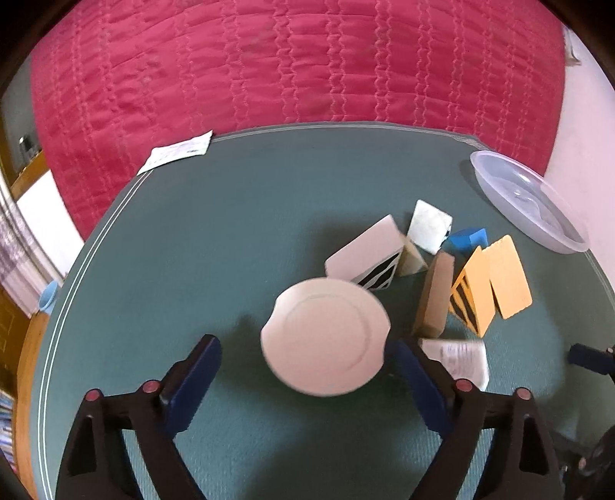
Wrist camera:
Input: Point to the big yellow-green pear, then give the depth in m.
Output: No big yellow-green pear in view, so I can't say.
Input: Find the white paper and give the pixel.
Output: 177,152
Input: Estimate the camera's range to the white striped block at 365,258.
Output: 0.146 m
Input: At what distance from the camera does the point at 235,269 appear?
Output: 0.177 m
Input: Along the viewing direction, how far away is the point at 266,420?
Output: 0.107 m
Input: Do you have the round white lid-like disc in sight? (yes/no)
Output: Yes
